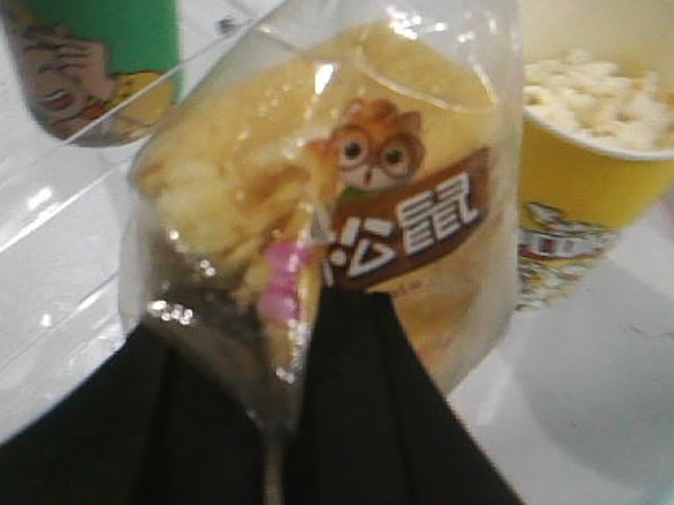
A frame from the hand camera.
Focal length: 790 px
Does point (10,475) or the bread at (317,220) sit farther from the camera? -> The bread at (317,220).
Does point (551,146) or point (298,167) sit farther from the camera? -> Point (551,146).
Does point (37,60) or point (511,347) sit farther from the camera? -> Point (511,347).
Q: distance between the bread at (317,220) and point (37,60)? Round it. -> 0.20 meters.
What's the distance to point (185,371) from the camera position? Round it. -> 0.10 meters.
Under 0.04 meters from the camera, point (301,352)? Write 1 for yes and 0 for no. -> 0
